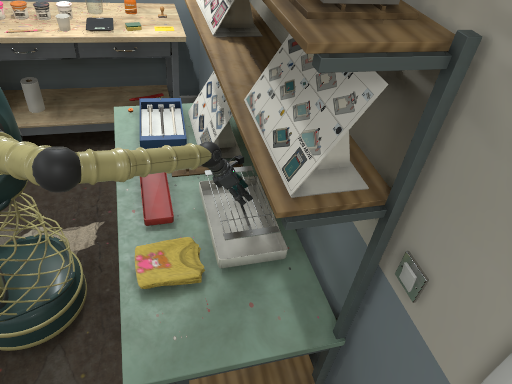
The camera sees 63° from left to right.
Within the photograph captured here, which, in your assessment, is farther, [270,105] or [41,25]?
[41,25]

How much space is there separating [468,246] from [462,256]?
0.028 m

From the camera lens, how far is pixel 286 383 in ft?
4.800

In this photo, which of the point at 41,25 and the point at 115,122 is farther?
the point at 41,25

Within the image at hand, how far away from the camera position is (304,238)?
1589 mm

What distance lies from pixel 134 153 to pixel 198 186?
24.81 inches

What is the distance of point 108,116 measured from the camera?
122.77 inches

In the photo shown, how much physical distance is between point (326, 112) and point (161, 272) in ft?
2.592

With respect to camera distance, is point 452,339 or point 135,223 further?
point 135,223

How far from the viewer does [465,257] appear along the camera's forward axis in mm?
784

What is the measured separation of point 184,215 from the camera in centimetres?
161.5

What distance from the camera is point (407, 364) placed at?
3.303ft

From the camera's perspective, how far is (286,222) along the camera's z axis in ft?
2.865

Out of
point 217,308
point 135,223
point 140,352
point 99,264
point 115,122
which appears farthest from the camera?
point 99,264

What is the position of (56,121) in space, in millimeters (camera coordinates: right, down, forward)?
(-1446, -511, 3004)

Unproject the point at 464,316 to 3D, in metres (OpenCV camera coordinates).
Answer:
(0.404, 0.241, 0.803)

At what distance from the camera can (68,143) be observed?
126.92 inches

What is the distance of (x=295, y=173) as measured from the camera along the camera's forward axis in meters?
0.908

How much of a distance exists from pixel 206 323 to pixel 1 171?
0.750 m

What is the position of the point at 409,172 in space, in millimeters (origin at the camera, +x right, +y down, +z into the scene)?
(312, -40, 844)

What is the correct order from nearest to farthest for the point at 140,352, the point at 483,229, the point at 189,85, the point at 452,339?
1. the point at 483,229
2. the point at 452,339
3. the point at 140,352
4. the point at 189,85

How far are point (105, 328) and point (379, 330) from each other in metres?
1.511

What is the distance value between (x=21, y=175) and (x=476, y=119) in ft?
3.516
